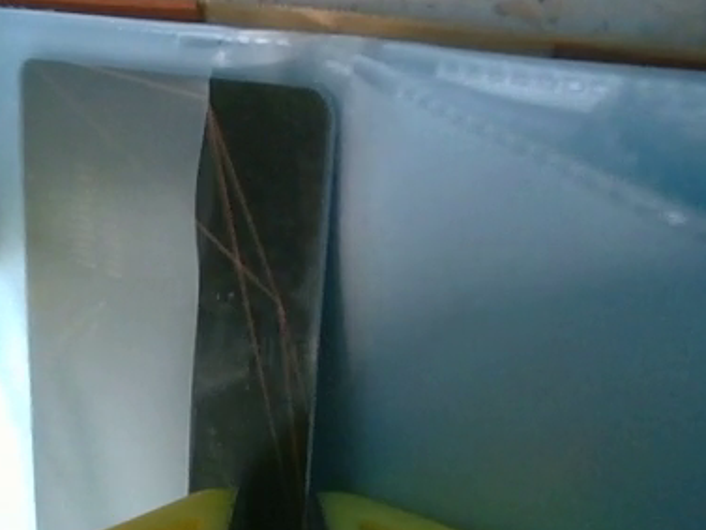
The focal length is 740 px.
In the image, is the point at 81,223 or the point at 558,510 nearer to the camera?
the point at 558,510

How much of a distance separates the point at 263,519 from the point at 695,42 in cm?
7.0

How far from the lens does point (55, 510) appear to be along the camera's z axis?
0.118 metres

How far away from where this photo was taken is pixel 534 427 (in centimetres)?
7.5

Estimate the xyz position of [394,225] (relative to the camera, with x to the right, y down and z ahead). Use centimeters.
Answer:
(0.4, -0.4, 7.6)

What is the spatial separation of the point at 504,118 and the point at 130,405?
2.55 inches

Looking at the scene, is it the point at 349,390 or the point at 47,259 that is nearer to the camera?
the point at 349,390

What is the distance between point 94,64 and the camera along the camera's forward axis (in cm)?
9.4

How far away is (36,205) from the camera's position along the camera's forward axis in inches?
4.15

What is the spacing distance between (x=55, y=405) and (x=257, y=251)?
2.01 inches

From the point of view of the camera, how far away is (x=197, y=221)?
0.088 m

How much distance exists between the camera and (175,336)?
94mm

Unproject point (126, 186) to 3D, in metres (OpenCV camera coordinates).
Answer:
(-0.030, -0.010, 0.094)

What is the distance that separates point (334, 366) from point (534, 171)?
31mm

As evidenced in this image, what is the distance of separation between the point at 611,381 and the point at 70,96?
0.076 meters

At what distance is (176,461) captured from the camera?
98mm

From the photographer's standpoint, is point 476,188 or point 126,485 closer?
point 476,188

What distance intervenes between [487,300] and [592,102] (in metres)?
0.021

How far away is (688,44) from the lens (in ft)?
0.216

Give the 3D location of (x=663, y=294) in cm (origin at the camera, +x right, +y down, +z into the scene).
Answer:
(2.7, 0.3, 6.7)

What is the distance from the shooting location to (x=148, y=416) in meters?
0.100
